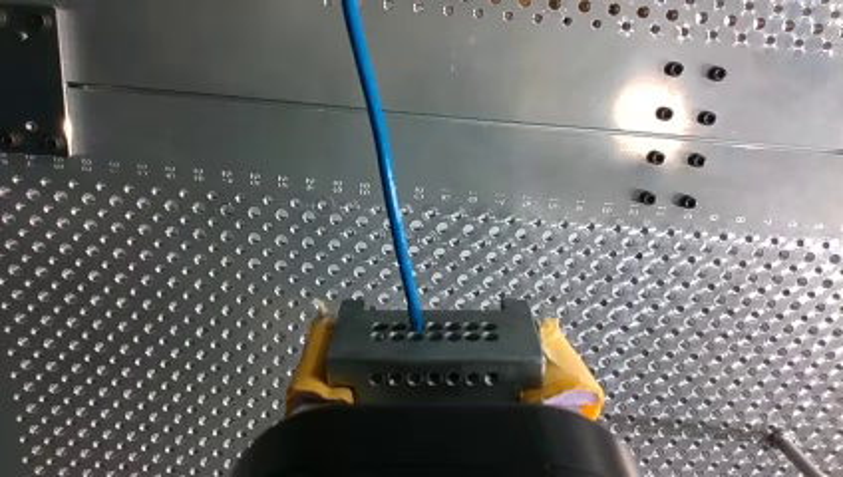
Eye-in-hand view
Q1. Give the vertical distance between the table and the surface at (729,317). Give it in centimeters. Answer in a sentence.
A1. Its height is 0.0cm.

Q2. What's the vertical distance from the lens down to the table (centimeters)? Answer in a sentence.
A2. The camera is at 43.2cm.

